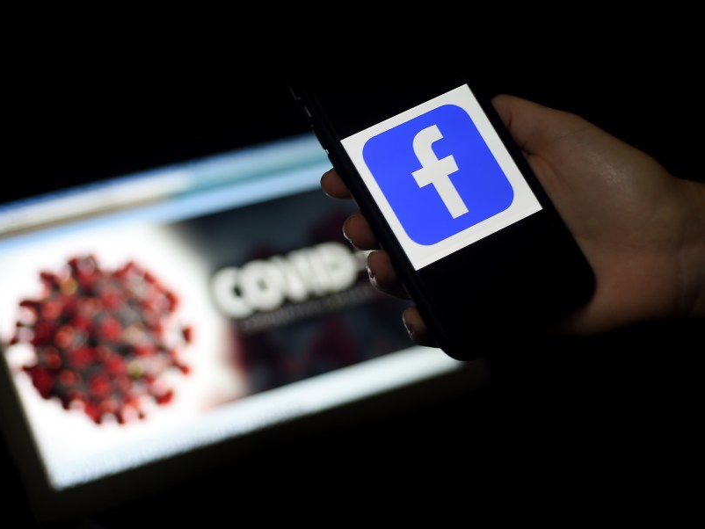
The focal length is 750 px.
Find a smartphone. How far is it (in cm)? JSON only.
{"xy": [450, 205], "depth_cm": 34.4}
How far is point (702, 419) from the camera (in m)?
0.447
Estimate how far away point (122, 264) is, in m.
0.423
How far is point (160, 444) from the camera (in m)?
0.412
